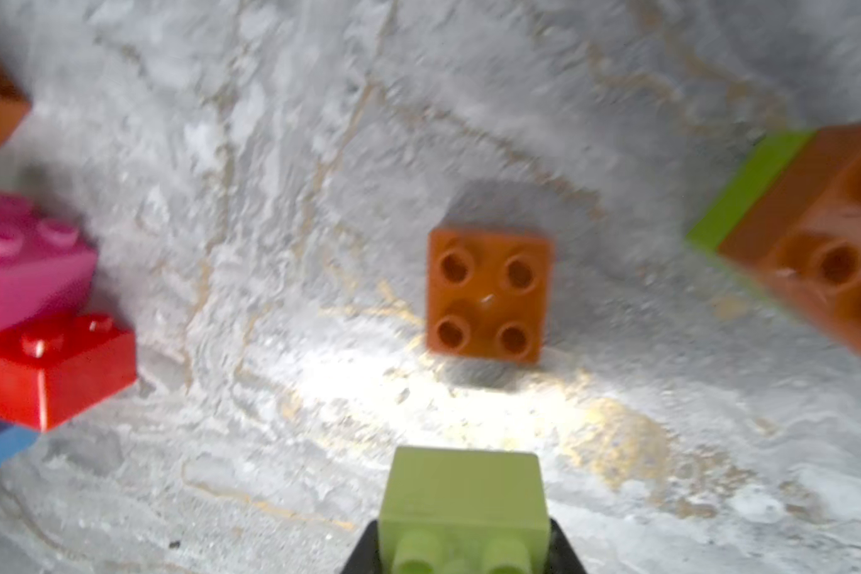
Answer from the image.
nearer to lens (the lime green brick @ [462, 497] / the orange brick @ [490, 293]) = lime green brick
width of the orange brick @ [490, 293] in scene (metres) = 0.03
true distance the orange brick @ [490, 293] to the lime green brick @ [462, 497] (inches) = 2
